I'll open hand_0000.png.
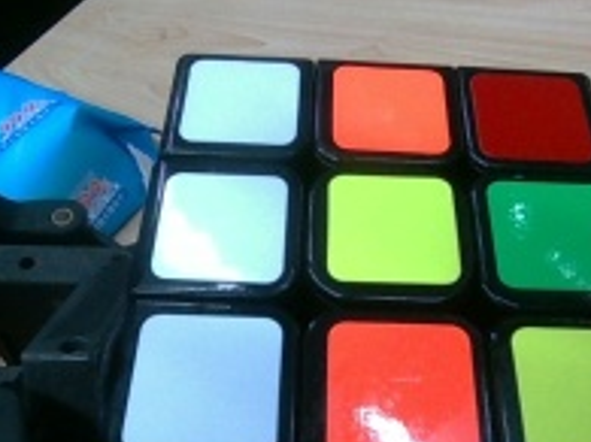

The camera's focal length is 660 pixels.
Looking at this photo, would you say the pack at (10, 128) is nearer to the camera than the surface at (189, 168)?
nope
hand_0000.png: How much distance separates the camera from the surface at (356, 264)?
0.079 m
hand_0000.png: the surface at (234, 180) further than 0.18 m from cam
nope
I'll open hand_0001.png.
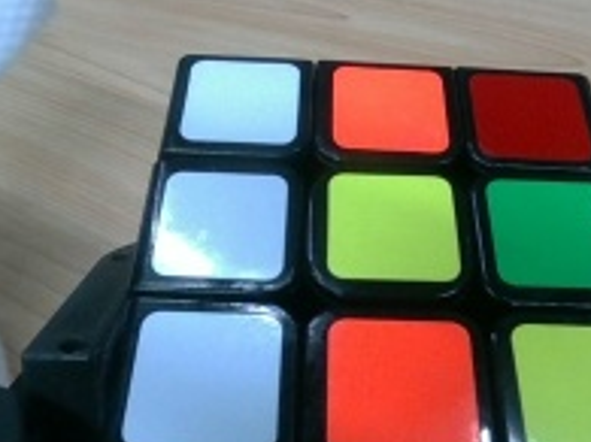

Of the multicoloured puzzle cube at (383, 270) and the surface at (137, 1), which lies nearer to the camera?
the multicoloured puzzle cube at (383, 270)
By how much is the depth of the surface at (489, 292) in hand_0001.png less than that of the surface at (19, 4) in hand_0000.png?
0.635 m
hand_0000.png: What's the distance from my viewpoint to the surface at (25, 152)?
0.287 m
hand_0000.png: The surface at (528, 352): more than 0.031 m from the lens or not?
yep
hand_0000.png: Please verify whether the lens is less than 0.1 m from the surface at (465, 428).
yep
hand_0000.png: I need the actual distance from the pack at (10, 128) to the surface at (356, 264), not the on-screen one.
0.262 m
